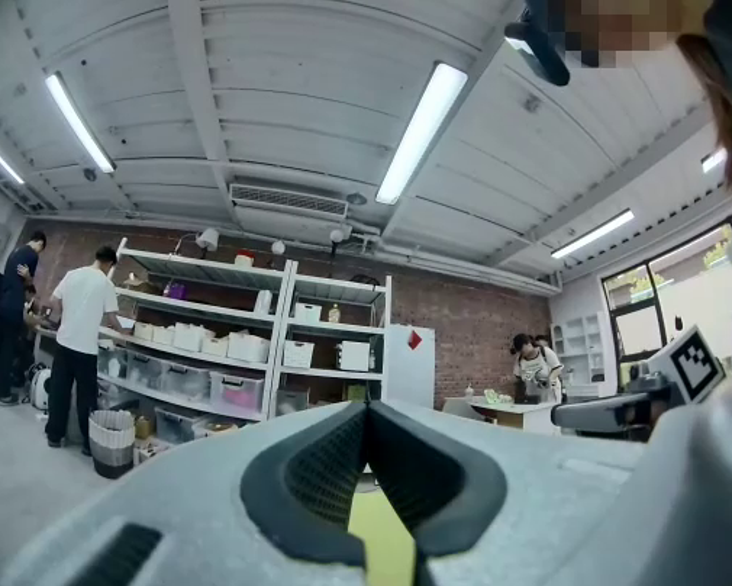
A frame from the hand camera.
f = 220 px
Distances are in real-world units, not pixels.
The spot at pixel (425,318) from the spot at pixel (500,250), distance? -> 1.72m
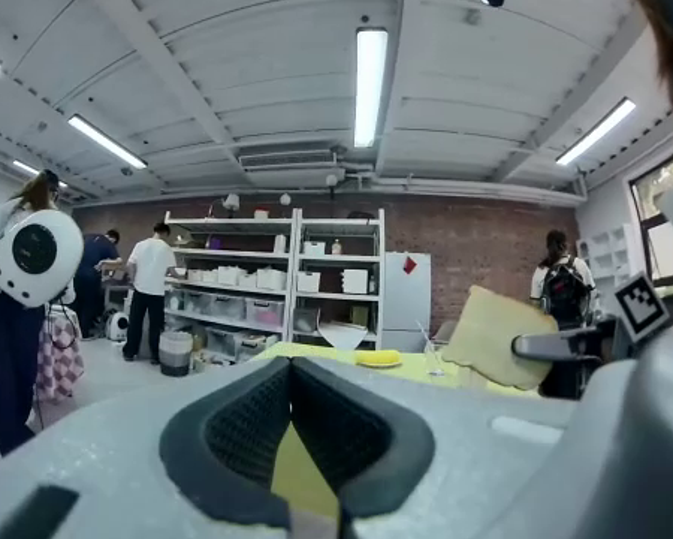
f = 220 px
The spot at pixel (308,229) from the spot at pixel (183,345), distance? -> 2.03m
